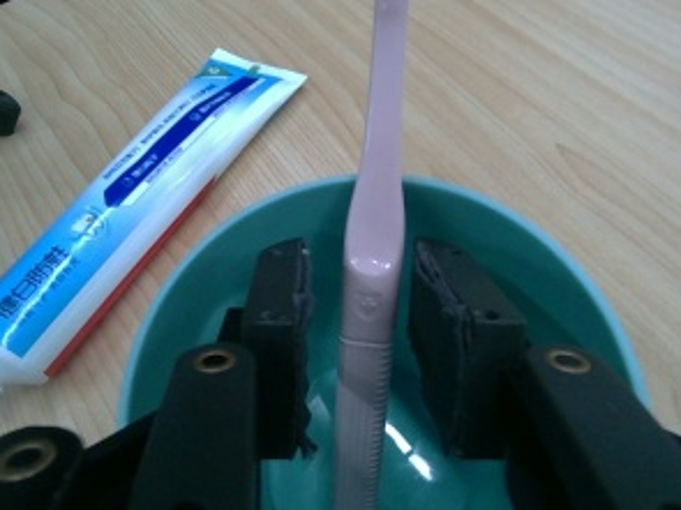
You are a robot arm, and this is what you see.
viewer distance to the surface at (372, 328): 0.09 m
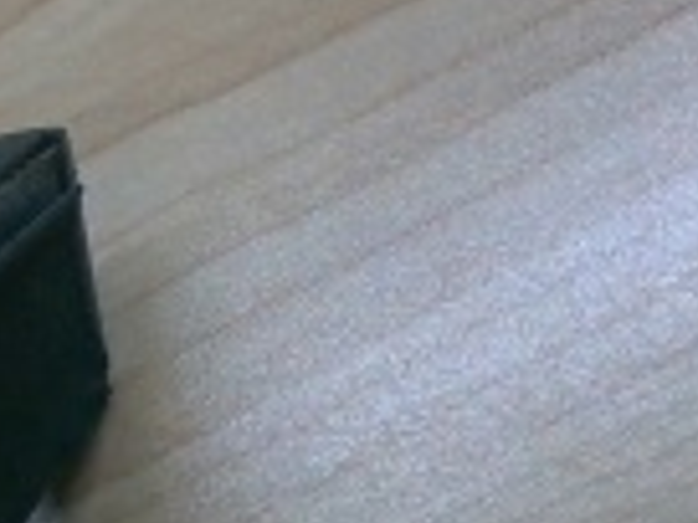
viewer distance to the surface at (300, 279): 0.10 m
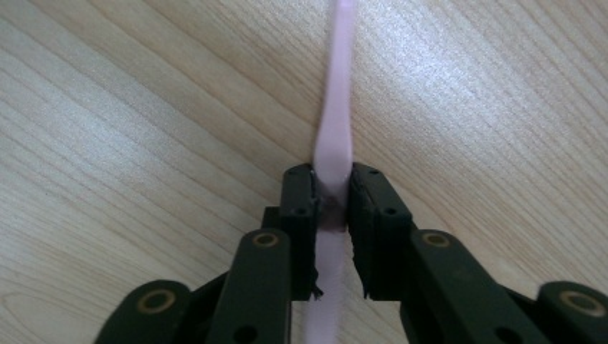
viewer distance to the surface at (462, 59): 0.09 m
